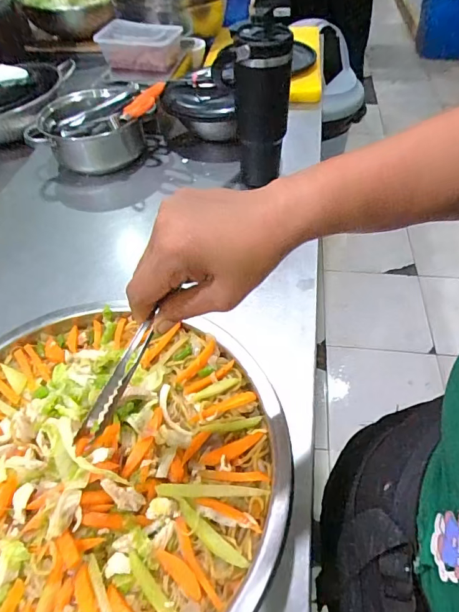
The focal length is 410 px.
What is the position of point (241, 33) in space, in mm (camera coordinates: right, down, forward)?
(17, -410, 616)

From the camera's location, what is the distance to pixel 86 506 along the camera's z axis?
0.326 metres

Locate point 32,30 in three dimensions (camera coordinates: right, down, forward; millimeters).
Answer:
(-683, -955, 1421)

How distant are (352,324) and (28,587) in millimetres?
1568

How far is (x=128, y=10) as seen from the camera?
1145mm

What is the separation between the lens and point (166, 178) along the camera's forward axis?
0.800 metres

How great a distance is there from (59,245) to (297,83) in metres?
0.669

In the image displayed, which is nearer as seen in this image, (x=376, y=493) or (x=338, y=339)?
(x=376, y=493)

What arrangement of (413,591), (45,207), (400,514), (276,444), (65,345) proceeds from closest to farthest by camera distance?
1. (413,591)
2. (400,514)
3. (276,444)
4. (65,345)
5. (45,207)

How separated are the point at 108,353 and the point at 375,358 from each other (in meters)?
1.358

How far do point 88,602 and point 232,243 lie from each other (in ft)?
0.940

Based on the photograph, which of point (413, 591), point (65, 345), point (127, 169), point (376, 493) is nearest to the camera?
point (413, 591)

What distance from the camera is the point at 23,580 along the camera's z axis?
0.309 m

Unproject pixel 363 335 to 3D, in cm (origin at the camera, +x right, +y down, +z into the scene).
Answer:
(56.9, 12.5, 173.3)

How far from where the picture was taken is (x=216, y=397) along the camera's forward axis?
417 millimetres

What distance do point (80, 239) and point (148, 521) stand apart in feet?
1.742

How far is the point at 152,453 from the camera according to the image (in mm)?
364

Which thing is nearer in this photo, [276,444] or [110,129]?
[276,444]

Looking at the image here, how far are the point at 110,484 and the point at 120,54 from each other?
0.916 m

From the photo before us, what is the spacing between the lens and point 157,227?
9.83 inches

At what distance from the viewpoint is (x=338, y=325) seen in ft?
5.629

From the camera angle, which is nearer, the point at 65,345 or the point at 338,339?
the point at 65,345

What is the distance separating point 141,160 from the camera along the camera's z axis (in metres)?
0.837
